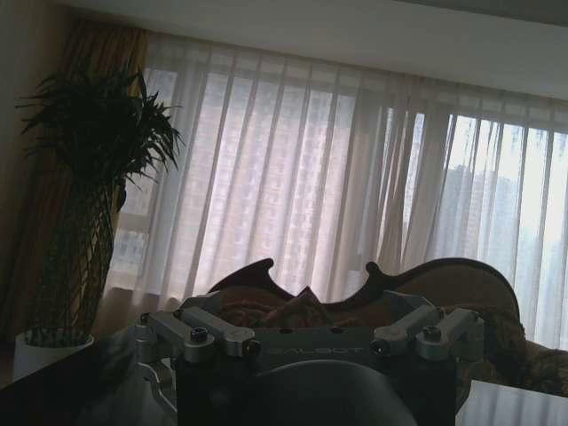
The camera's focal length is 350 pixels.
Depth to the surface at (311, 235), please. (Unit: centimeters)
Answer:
around 243.2 centimeters
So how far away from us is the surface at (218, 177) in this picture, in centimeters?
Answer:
around 247.1 centimeters
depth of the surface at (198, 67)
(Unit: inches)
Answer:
around 99.9 inches
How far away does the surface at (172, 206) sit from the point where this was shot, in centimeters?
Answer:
around 245.8 centimeters
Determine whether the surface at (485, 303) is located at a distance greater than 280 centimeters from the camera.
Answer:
nope
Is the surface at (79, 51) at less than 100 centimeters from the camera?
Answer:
nope
